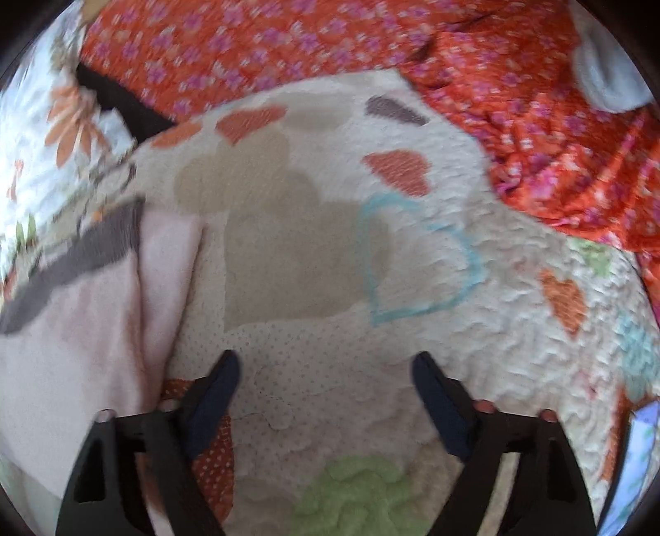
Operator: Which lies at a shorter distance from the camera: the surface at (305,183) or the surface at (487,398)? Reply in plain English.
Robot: Of the surface at (305,183) and the surface at (487,398), the one in front from the camera's view is the surface at (487,398).
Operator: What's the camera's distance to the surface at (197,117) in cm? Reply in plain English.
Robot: In camera coordinates, the surface at (197,117) has a depth of 28.6cm.
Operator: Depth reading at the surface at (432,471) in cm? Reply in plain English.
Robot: The surface at (432,471) sits 9.3cm from the camera.
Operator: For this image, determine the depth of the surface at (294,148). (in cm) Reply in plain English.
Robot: The surface at (294,148) sits 20.4cm from the camera.
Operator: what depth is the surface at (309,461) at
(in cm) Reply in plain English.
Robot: From the viewpoint of this photo, the surface at (309,461) is 10.1cm away.
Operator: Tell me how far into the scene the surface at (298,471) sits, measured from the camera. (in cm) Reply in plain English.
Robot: The z-distance from the camera to the surface at (298,471) is 9.8cm.
